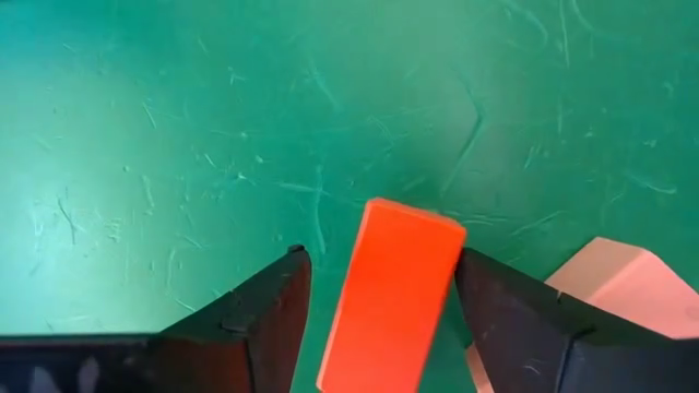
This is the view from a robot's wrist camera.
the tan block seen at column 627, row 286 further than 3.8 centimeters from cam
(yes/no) Yes
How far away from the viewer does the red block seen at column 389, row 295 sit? Approx. 10.1 centimeters
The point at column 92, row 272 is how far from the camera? Approx. 15.2 centimeters
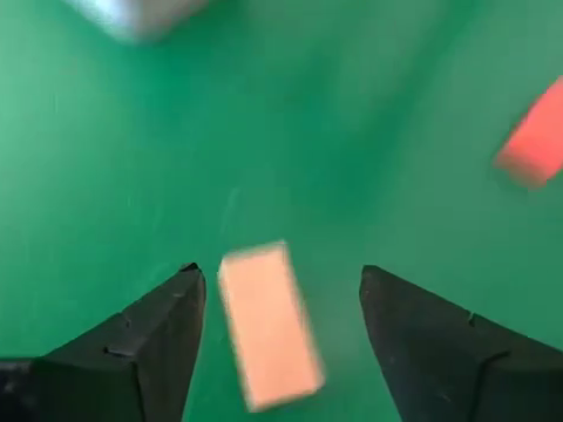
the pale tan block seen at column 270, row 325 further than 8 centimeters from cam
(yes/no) Yes
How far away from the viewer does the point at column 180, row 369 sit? Approx. 7.9 centimeters
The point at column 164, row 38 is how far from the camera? Approx. 25.7 centimeters
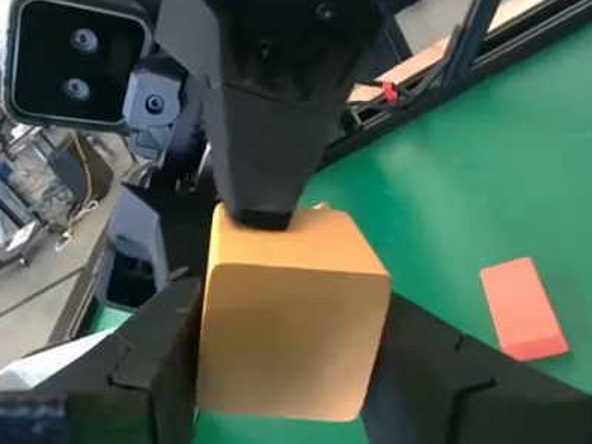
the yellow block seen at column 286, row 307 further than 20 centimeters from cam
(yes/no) No
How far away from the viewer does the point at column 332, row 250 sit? Approx. 8.9 centimeters
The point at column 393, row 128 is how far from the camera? Approx. 55.3 centimeters
